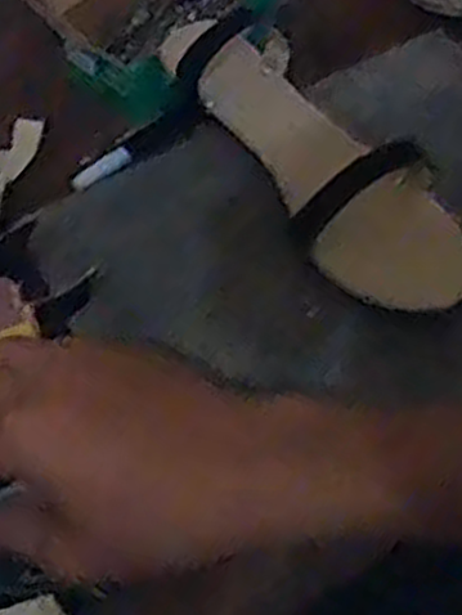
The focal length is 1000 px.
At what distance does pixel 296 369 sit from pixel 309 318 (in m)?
0.03

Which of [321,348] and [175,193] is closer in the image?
[321,348]

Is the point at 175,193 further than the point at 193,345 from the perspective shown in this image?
Yes

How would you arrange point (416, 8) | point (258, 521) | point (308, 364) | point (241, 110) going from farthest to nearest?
point (416, 8) → point (241, 110) → point (308, 364) → point (258, 521)

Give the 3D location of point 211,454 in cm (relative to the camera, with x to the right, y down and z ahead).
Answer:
(-0.7, 5.2, 36.7)

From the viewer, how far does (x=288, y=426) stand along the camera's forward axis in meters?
0.38

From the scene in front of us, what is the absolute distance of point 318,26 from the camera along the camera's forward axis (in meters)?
0.67

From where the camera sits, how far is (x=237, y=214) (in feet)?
1.76

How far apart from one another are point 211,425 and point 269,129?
22.4 centimetres

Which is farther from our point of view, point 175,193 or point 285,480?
point 175,193

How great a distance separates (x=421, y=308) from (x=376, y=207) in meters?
0.06

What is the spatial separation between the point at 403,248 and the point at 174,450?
0.642ft

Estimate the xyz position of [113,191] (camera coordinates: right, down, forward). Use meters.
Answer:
(-0.067, -0.067, 0.572)

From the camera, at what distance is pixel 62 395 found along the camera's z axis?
0.37m

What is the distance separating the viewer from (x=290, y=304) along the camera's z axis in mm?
506

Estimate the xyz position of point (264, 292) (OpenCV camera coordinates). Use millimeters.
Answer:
(17, -8, 511)

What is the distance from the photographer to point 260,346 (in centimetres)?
49.9

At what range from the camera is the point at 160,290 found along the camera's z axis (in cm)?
53.1

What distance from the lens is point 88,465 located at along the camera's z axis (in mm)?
361

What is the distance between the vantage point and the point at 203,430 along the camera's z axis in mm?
372

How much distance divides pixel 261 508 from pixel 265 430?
0.03 m

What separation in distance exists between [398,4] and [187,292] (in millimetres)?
273

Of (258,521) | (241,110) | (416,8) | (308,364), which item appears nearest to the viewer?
(258,521)
